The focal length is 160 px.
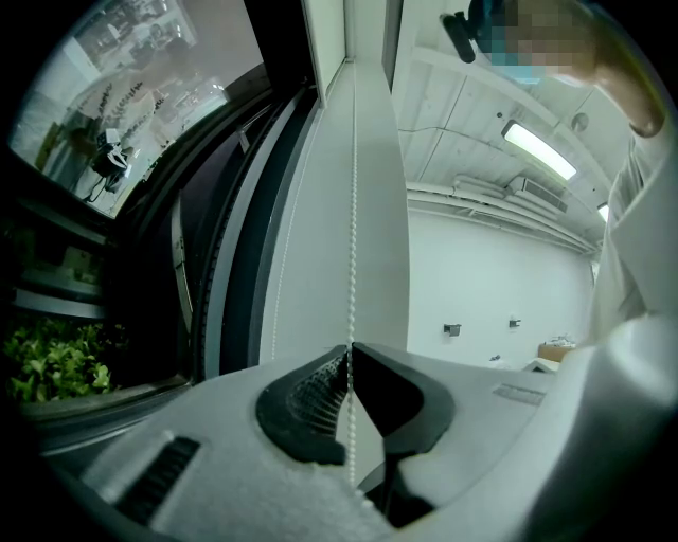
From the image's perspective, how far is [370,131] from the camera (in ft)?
1.03

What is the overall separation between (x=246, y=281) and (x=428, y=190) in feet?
6.21

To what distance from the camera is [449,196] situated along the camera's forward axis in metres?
1.53

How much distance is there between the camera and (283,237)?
0.853 feet

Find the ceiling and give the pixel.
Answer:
(476, 115)

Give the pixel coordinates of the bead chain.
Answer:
(353, 233)

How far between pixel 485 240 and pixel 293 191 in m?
2.55

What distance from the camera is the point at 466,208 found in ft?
5.16

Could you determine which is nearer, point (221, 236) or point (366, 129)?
point (221, 236)

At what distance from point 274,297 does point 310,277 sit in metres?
0.07

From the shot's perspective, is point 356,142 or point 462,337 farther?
point 462,337

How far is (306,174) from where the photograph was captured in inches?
11.33

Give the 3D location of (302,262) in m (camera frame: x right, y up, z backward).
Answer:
(-0.063, 0.013, -0.250)

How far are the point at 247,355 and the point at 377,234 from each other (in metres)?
0.27

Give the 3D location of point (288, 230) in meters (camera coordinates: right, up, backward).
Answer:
(-0.092, 0.068, -0.263)

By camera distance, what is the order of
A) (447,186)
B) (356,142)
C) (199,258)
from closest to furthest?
(199,258) < (356,142) < (447,186)

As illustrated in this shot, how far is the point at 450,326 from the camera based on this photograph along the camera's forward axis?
153.5 cm

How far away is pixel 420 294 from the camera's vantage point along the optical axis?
1686 millimetres

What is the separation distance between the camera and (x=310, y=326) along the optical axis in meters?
0.23
